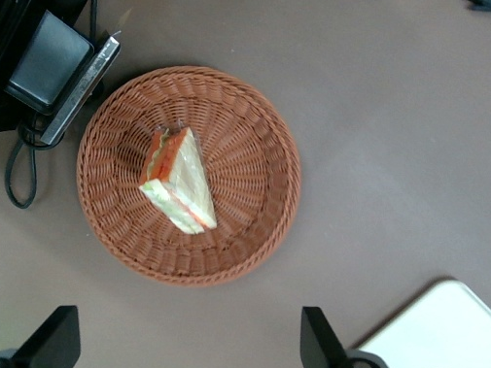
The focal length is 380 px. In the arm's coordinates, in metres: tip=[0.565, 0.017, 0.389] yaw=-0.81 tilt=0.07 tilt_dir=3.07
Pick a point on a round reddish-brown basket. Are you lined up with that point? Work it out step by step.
Round reddish-brown basket: at (266, 217)
Where the gripper would land: (224, 173)
Offset right in the picture: about 0.059 m
Offset up in the picture: about -0.060 m
Picture right, in the arm's axes = (cos(yaw), sin(yaw)) = (cos(-0.81), sin(-0.81)) = (0.689, -0.724)
Picture up, in the arm's axes = (-sin(yaw), cos(yaw)) = (0.724, 0.689)
Move = offset right * picture right + offset up * picture up = 0.059 * (0.689, -0.724) + (-0.060) * (0.724, 0.689) = (-0.003, -0.084) m
New position = tip + move = (0.565, 0.017) + (-0.003, -0.084) = (0.562, -0.067) m
Length of the move = sqrt((-0.003)^2 + (-0.084)^2) = 0.084 m
Lined up (within 0.02 m)? 0.084 >= 0.02, so no
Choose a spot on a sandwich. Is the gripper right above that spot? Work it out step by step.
Sandwich: at (177, 181)
Where the gripper would land: (224, 173)
Offset right in the picture: about -0.049 m
Offset up in the picture: about 0.008 m, after correcting for the viewing angle (in raw pixels, the point is below the landing spot)
Picture right, in the arm's axes = (cos(yaw), sin(yaw)) = (cos(-0.81), sin(-0.81)) = (0.689, -0.724)
Picture up, in the arm's axes = (-sin(yaw), cos(yaw)) = (0.724, 0.689)
Move = offset right * picture right + offset up * picture up = -0.049 * (0.689, -0.724) + 0.008 * (0.724, 0.689) = (-0.028, 0.041) m
New position = tip + move = (0.565, 0.017) + (-0.028, 0.041) = (0.537, 0.058) m
Length of the move = sqrt((-0.028)^2 + 0.041^2) = 0.050 m
Lined up (within 0.02 m)? 0.050 >= 0.02, so no
